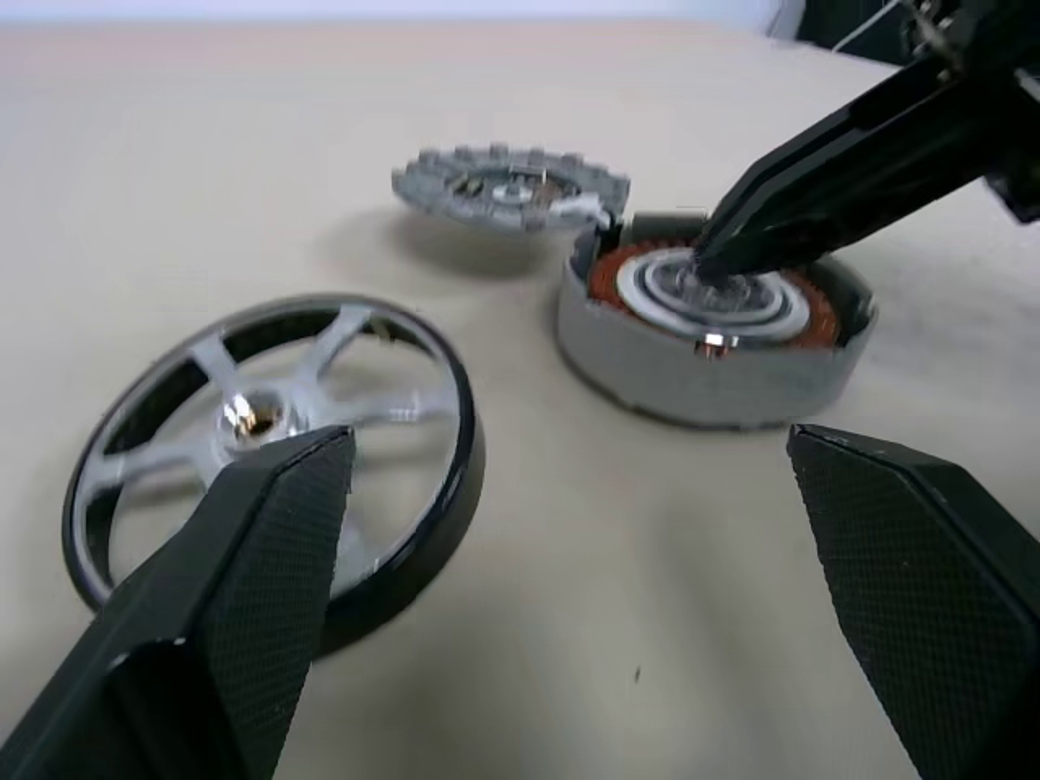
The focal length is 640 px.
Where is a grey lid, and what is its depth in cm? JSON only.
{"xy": [499, 187], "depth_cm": 25.1}
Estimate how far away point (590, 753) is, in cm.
10.5
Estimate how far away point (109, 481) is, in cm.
12.4
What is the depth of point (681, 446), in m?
0.169
